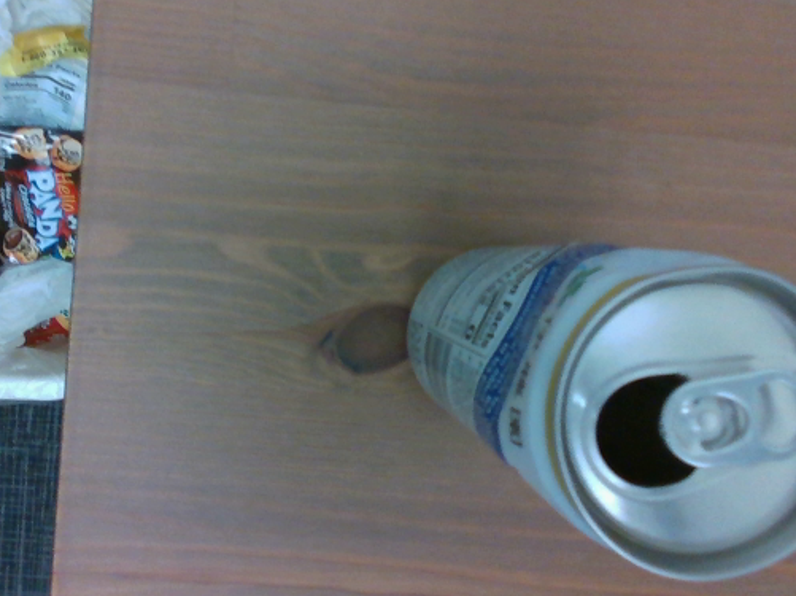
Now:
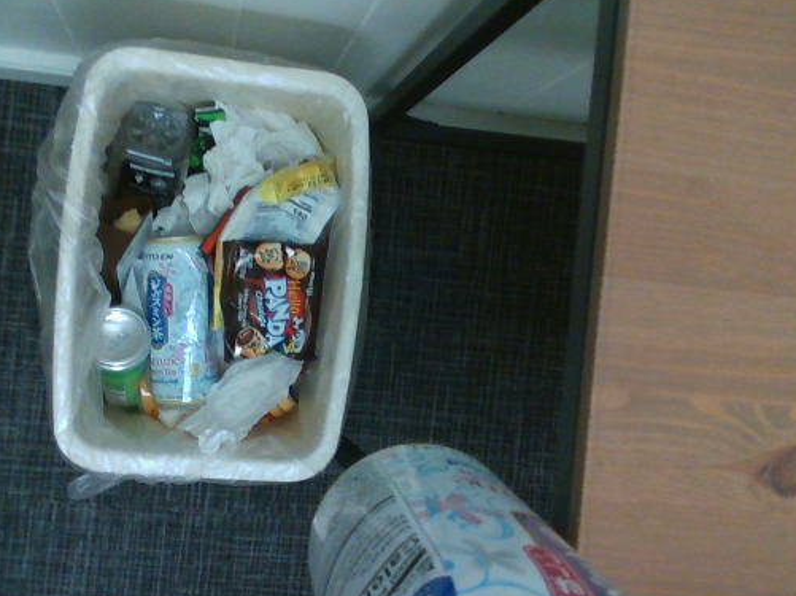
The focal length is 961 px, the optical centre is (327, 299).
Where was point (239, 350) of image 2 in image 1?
[9, 254]
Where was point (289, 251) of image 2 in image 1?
[54, 138]
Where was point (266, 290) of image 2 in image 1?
[29, 183]
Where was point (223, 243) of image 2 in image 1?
out of view
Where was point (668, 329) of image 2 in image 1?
[183, 148]
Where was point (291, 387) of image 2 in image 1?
hidden
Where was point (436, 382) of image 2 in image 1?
hidden
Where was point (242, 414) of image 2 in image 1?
[9, 326]
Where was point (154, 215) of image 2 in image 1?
out of view
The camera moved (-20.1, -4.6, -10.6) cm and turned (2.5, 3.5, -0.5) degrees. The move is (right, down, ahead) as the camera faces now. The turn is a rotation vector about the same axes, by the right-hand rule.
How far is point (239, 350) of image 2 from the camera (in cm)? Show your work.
In image 1: (9, 254)
Lens distortion: small
Without the rotation = (9, 254) rotated by (-2.5, -3.5, 0.5) degrees = (-57, 292)
Parallax in x = -57 - 239 = -296 px
Pixels from centre = -57 - 327 = -384 px
Depth = (focal length * move right - pixels from centre * move ahead) / parallax = (961 * (-20.1) - (-384) * (-10.6)) / (-296) = (-19316.1 - 4070.4) / (-296) = -23386.5 / (-296) = 79.0 cm
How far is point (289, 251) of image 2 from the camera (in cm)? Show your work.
In image 1: (54, 138)
Lens distortion: small
Without the rotation = (54, 138) rotated by (-2.5, -3.5, 0.5) degrees = (-7, 175)
Parallax in x = -7 - 289 = -296 px
Pixels from centre = -7 - 327 = -334 px
Depth = (focal length * move right - pixels from centre * move ahead) / parallax = (961 * (-20.1) - (-334) * (-10.6)) / (-296) = (-19316.1 - 3540.4) / (-296) = -22856.5 / (-296) = 77.2 cm
